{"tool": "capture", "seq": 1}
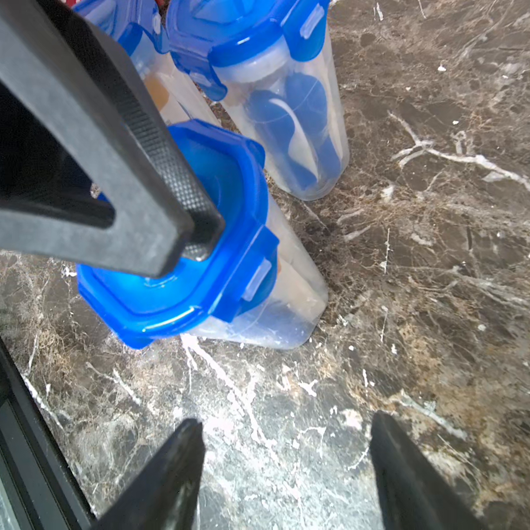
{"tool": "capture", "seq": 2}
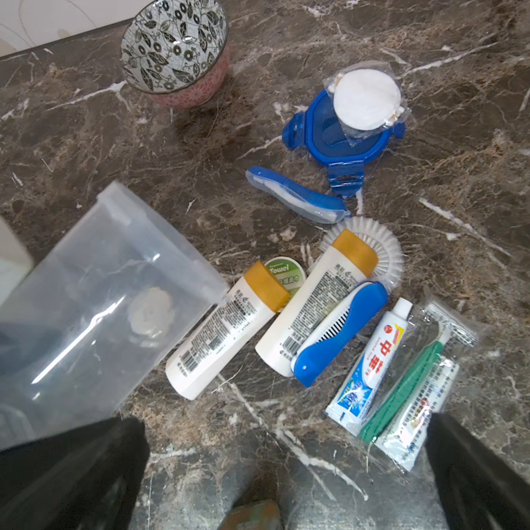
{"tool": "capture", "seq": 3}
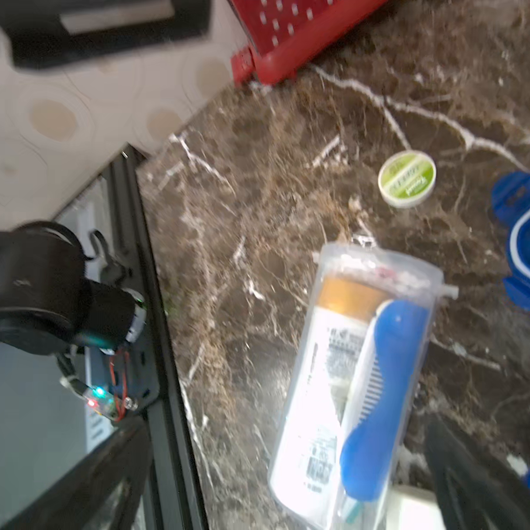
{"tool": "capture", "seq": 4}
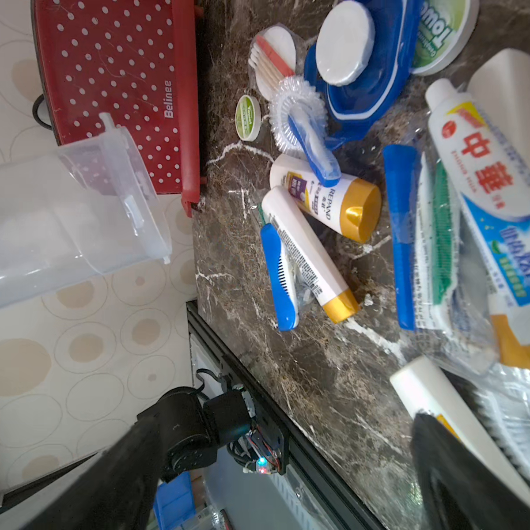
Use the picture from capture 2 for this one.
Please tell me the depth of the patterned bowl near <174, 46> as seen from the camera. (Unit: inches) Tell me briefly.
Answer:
About 13.3 inches.
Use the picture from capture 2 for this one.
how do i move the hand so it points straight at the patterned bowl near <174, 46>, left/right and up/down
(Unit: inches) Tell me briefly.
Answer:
It needs 5.2 inches left and 5.7 inches up.
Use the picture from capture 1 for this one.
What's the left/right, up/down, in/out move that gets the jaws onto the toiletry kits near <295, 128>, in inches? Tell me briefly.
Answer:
Looks like 0.2 inches right, 3.0 inches up and 5.6 inches forward.
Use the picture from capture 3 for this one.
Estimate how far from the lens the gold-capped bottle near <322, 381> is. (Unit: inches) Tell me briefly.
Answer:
I'd estimate 6.4 inches.
